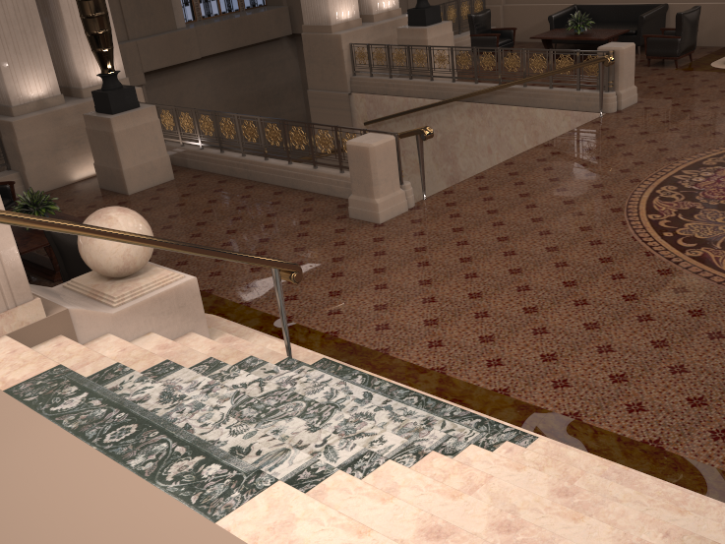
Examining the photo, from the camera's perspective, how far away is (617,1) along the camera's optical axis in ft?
53.7

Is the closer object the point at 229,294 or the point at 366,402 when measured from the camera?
the point at 366,402

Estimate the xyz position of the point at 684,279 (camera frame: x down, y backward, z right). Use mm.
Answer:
(65, -6947, 2577)

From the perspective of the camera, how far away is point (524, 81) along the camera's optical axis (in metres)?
12.5

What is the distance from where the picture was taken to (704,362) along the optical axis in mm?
5742

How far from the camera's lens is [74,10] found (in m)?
11.8

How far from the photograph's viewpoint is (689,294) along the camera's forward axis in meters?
6.70

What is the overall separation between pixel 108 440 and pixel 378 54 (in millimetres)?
11771

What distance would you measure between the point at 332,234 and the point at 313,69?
757 cm

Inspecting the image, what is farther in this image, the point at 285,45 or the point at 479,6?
the point at 285,45

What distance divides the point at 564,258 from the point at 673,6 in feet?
32.2

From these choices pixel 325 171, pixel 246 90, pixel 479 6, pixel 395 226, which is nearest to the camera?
pixel 395 226

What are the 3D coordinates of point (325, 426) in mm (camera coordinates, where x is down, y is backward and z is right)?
(807, -4483, -196)

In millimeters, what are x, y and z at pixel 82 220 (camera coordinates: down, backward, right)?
(-504, -8791, -2805)

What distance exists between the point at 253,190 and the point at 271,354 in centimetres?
499

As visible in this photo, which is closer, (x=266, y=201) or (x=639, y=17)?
(x=266, y=201)

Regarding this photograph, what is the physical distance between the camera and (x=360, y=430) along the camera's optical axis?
4.41 meters

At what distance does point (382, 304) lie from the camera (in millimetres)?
7181

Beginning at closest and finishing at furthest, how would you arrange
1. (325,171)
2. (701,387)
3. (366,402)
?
(366,402) < (701,387) < (325,171)

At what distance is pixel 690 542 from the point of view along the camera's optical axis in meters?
3.55

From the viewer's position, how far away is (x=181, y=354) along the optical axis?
5455 millimetres

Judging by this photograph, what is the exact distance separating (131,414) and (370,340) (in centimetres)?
279

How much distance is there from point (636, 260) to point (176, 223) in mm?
5024
